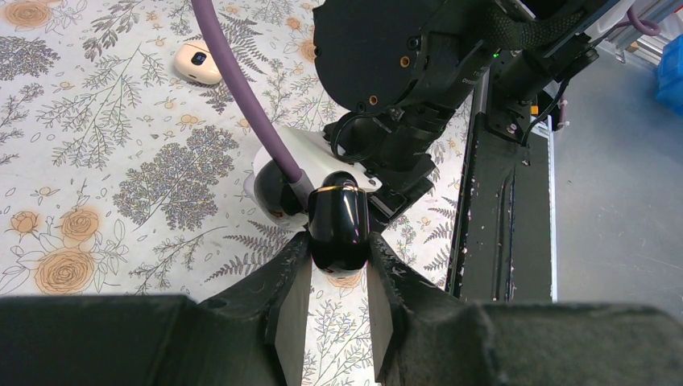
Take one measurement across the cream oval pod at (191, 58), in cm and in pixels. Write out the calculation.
Actual size ≈ 4.9 cm
Edge pixels: (184, 43), (204, 84)
Size in pixels = √((204 − 184)² + (84 − 43)²) = 46 px
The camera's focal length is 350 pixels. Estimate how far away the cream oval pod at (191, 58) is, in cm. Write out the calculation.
Distance from the camera = focal length × actual size ÷ size in pixels = 350 × 4.9 ÷ 46 = 37.3 cm
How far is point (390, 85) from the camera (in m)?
0.15
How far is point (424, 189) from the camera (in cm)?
30.2
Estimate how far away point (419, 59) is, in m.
0.14
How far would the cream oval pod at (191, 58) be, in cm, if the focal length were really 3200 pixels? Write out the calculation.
Distance from the camera = focal length × actual size ÷ size in pixels = 3200 × 4.9 ÷ 46 = 340.9 cm
